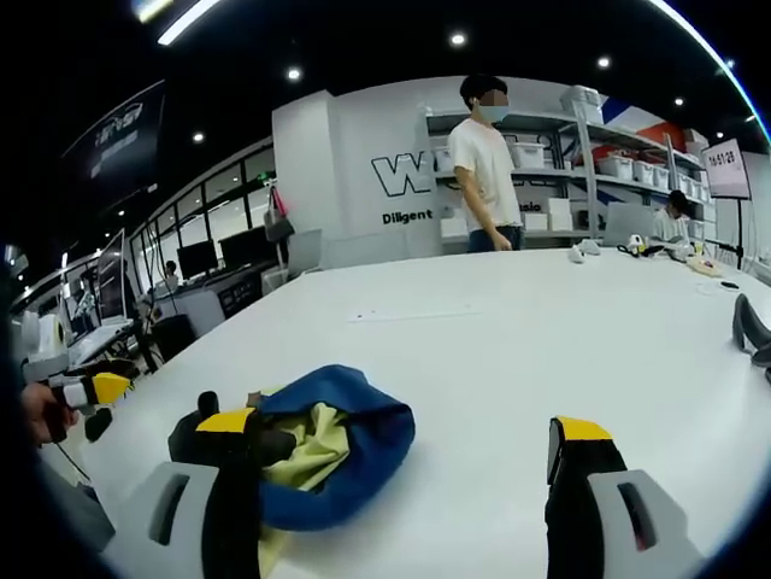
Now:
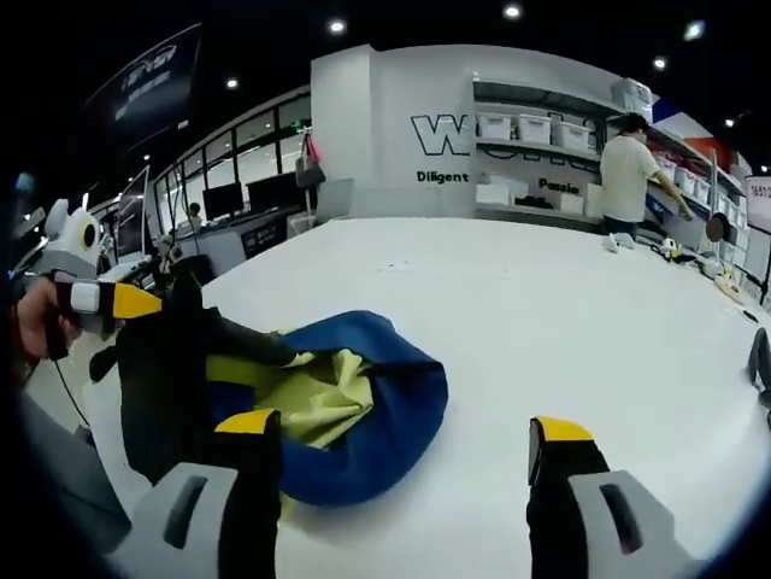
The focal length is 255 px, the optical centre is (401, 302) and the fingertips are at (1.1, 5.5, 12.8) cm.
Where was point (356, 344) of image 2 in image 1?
[330, 397]
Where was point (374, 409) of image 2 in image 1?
[350, 455]
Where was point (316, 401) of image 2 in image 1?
[298, 451]
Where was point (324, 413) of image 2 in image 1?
[306, 460]
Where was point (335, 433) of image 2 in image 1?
[317, 478]
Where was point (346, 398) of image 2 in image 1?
[323, 447]
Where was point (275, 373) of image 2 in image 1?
[261, 428]
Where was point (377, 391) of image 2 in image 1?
[352, 438]
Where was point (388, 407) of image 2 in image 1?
[363, 451]
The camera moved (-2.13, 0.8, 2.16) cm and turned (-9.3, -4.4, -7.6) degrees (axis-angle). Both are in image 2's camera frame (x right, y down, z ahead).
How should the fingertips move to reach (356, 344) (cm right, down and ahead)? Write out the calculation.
In image 1: (330, 397)
Lens distortion: too large to triangulate
Depth ≈ 23.1 cm
Right of the camera ≈ -4.2 cm
Down from the camera ≈ 3.9 cm
From the fingertips = (right, down, depth) − fingertips = (-4.2, 3.9, 23.1) − (1.1, 5.5, 12.8) = (-5.3, -1.6, 10.3) cm
Would the fingertips close on that exact spot? no
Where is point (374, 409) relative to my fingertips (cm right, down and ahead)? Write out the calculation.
In image 1: (350, 455)
Lens distortion: too large to triangulate
Depth ≈ 18.9 cm
Right of the camera ≈ -2.2 cm
Down from the camera ≈ 8.5 cm
From the fingertips = (right, down, depth) − fingertips = (-2.2, 8.5, 18.9) − (1.1, 5.5, 12.8) = (-3.3, 3.0, 6.1) cm
Would the fingertips close on that exact spot? no
